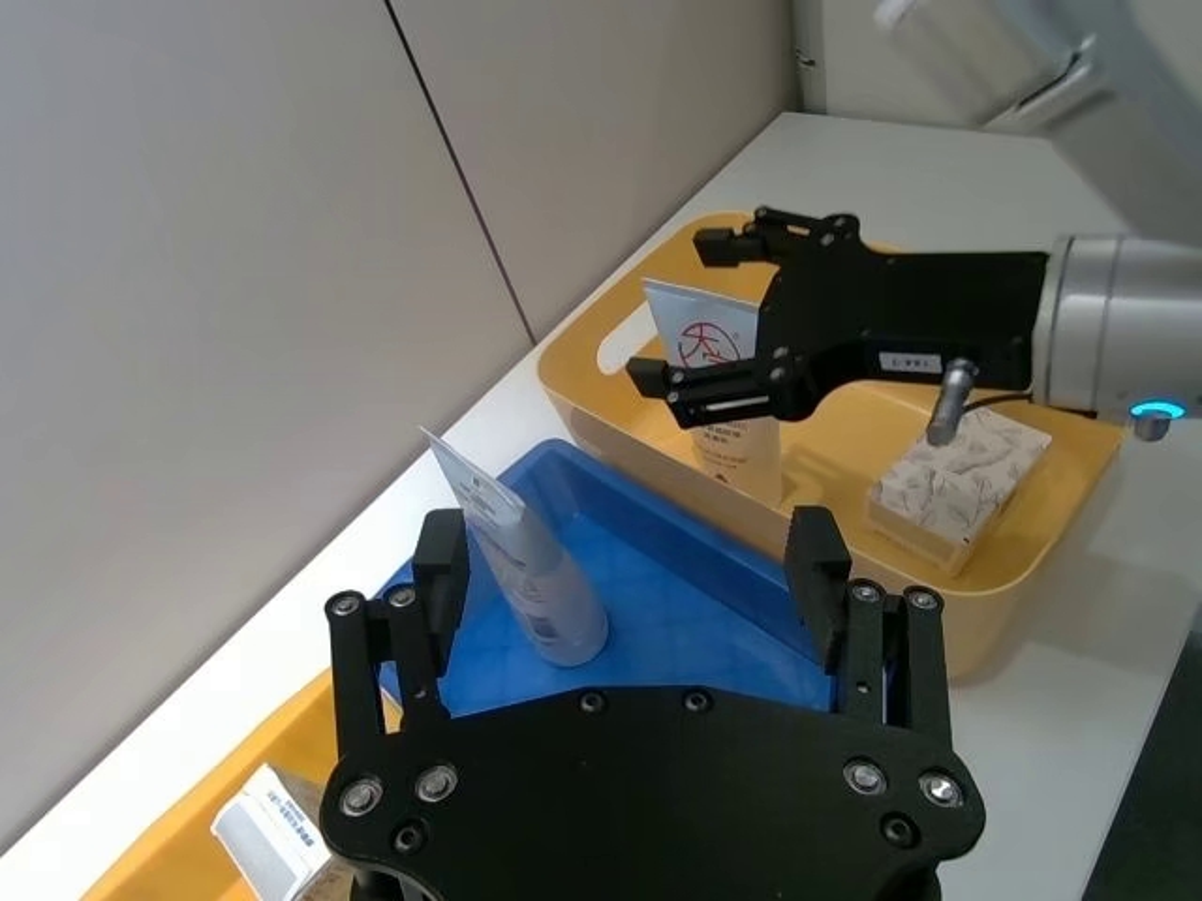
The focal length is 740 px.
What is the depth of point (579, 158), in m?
0.646
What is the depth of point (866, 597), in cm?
14.5
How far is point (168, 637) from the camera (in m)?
0.480
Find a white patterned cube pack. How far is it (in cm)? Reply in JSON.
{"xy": [956, 487], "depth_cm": 42.4}
